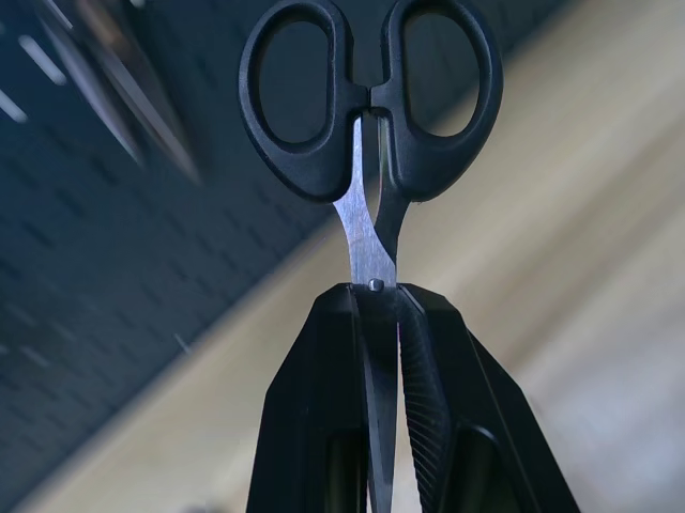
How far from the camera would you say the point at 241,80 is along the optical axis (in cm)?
9.3

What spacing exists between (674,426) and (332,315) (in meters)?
0.163

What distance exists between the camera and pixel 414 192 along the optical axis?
94 mm

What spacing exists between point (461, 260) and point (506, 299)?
3.5cm

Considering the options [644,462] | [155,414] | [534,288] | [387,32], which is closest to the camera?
[387,32]

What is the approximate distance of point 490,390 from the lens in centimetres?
6.4

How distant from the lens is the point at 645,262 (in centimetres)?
19.5

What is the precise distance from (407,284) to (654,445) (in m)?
0.142

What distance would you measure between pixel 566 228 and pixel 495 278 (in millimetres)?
46

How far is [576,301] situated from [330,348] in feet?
0.575

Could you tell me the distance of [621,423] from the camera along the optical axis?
169 mm

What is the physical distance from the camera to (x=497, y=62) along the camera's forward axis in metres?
0.091

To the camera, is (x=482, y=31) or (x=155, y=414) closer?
(x=482, y=31)

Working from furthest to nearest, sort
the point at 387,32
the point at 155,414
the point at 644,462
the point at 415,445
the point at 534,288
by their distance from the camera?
1. the point at 155,414
2. the point at 534,288
3. the point at 644,462
4. the point at 387,32
5. the point at 415,445

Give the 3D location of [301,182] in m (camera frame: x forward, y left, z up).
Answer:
(0.094, 0.009, 0.017)

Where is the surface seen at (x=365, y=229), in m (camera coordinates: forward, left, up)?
(0.096, -0.005, 0.006)

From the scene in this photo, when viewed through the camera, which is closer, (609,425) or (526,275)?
(609,425)

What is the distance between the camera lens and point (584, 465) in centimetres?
16.8

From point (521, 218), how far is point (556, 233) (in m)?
0.021

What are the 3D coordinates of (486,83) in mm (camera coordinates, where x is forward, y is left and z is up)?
(94, -33, 40)

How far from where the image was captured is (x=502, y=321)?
0.704ft

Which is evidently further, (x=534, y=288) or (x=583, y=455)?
(x=534, y=288)

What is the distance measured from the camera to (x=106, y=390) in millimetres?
338
